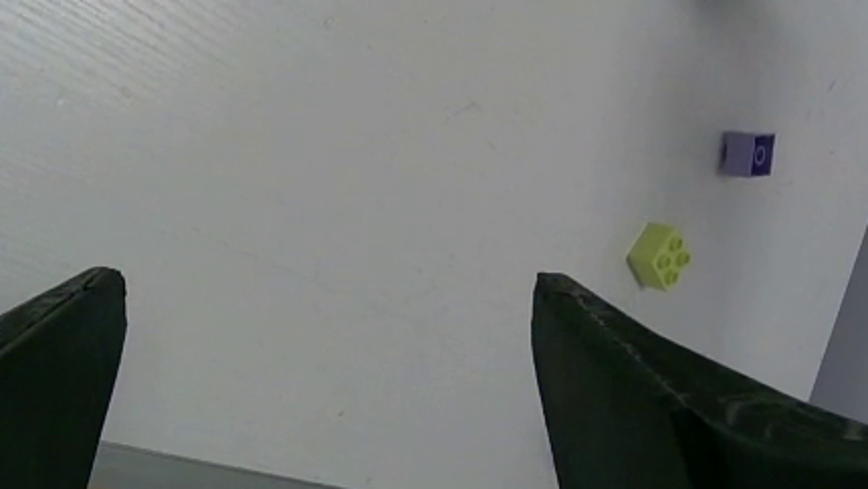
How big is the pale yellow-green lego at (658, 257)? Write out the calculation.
Real size ≈ 4.1 cm
Edges: (642, 283), (677, 231)
Size in the image = √((677 - 642)² + (283 - 231)²) = 63 px
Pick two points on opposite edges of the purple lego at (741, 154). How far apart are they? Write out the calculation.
Real size ≈ 3.6 cm
Edges: (722, 153), (772, 156)
Size in the image = √((772 - 722)² + (156 - 153)²) = 50 px
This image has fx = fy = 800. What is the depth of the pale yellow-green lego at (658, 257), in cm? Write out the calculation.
Distance = focal length × real size / size in the image = 800 × 4.1 / 63 = 52.1 cm
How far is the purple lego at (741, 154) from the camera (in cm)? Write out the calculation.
Distance = focal length × real size / size in the image = 800 × 3.6 / 50 = 57.6 cm
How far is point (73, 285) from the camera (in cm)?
13.3
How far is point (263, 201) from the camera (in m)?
0.350
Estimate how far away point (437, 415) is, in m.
0.440
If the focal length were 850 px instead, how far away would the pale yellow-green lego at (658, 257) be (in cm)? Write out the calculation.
Distance = focal length × real size / size in the image = 850 × 4.1 / 63 = 55.3 cm
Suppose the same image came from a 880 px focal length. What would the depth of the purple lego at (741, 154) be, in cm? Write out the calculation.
Distance = focal length × real size / size in the image = 880 × 3.6 / 50 = 63.4 cm
